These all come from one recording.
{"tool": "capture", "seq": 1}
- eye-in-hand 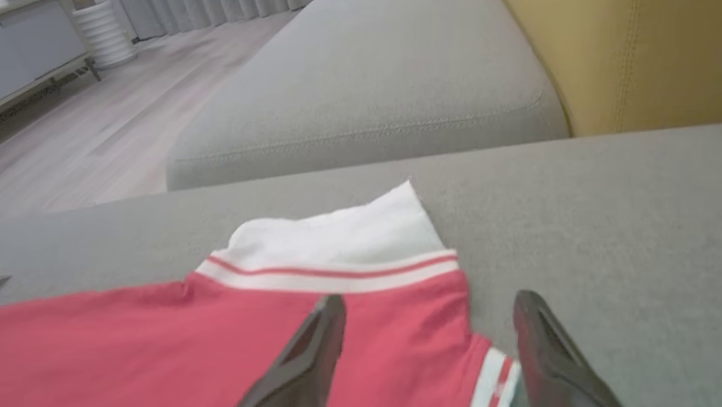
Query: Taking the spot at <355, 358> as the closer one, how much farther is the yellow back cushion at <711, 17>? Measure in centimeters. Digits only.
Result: 17.4
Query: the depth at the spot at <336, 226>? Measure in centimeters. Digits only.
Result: 26.1
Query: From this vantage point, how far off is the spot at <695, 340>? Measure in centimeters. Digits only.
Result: 15.6
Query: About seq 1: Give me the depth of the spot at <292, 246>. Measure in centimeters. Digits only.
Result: 26.0
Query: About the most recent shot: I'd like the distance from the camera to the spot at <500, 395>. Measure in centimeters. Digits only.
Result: 15.1
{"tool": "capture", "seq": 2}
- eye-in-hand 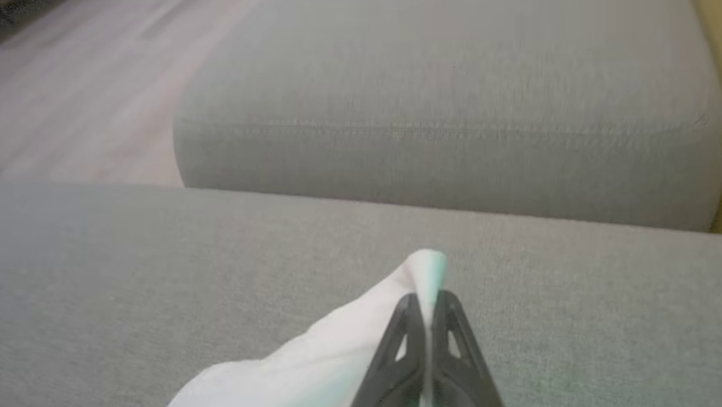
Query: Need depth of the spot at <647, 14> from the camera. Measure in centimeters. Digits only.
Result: 40.1
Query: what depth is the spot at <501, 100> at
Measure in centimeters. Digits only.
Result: 35.6
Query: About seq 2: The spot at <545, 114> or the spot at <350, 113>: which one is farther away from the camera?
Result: spot at <350, 113>
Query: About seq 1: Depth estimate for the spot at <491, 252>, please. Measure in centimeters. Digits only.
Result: 23.3
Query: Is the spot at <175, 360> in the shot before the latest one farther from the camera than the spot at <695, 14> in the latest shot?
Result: no
